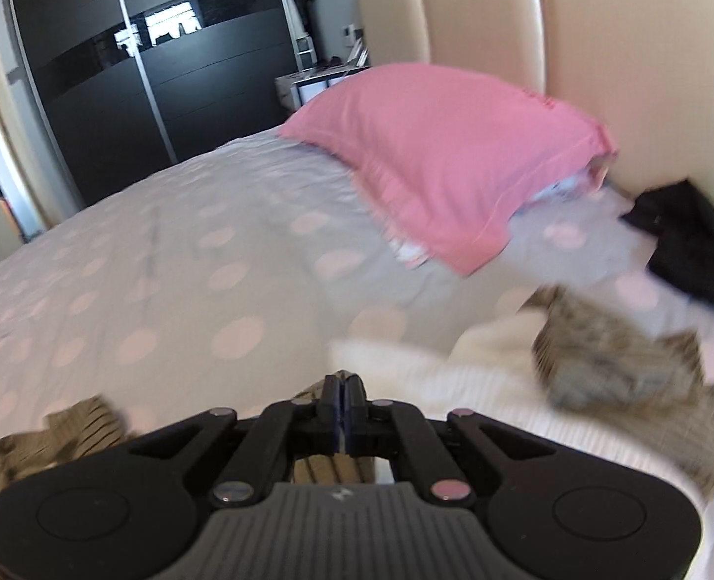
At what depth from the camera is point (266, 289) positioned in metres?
0.505

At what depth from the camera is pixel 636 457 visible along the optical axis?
170 mm

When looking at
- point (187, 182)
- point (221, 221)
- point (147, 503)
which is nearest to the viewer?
point (147, 503)

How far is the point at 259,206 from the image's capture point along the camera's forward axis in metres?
0.708

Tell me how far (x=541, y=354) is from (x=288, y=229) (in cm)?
46.6

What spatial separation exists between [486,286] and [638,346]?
225mm

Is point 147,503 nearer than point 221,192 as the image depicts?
Yes

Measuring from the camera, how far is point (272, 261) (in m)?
0.554

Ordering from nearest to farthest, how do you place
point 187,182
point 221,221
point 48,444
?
1. point 48,444
2. point 221,221
3. point 187,182

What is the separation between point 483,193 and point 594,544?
1.627ft

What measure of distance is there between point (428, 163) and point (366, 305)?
0.759 ft

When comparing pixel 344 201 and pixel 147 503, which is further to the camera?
pixel 344 201

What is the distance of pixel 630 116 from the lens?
444mm

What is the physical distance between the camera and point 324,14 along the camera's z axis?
156.7cm

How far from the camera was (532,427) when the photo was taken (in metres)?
0.222

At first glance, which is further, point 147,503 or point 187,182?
point 187,182

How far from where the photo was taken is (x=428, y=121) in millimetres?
548

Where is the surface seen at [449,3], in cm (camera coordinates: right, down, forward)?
(23.7, -71.4, 70.9)

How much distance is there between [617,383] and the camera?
0.687 feet

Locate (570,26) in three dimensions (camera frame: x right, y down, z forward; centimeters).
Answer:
(38.6, -47.1, 45.9)

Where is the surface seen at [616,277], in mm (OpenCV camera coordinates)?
(341, -19, 405)

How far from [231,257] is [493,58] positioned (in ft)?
2.297

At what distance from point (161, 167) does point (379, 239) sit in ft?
5.666
